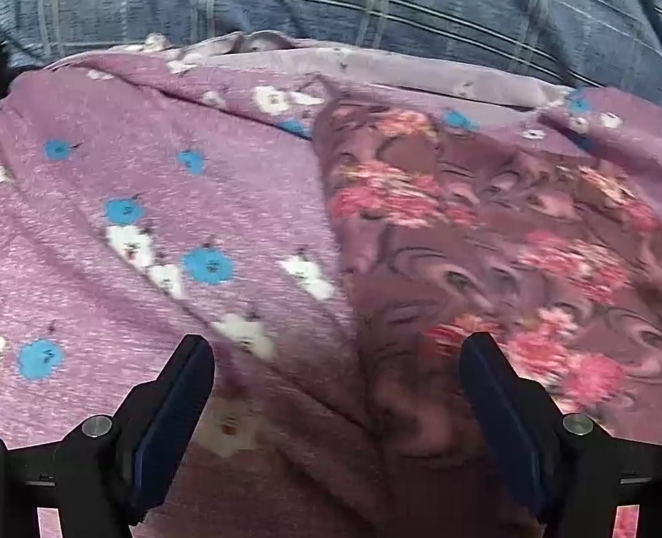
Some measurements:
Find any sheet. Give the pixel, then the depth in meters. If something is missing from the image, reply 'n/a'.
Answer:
<54, 240>, 0.166 m
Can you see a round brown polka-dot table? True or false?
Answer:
false
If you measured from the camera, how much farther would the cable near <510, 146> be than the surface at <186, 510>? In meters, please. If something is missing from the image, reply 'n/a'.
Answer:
n/a
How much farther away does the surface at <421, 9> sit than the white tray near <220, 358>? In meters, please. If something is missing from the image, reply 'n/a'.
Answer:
n/a
